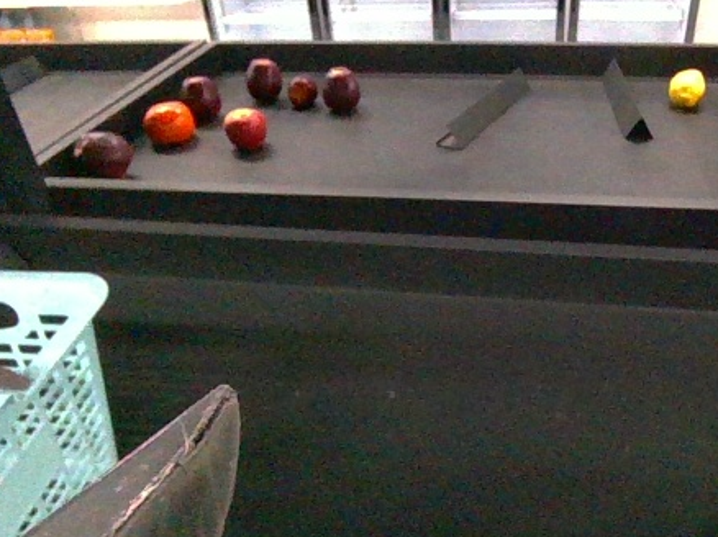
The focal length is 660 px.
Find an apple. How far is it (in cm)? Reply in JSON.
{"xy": [246, 121], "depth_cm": 108.2}
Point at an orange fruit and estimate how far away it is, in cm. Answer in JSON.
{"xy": [169, 125], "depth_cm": 111.0}
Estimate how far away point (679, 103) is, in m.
1.22
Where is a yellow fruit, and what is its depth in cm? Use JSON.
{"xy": [687, 89], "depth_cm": 119.8}
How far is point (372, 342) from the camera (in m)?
0.71
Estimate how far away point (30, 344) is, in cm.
49.5
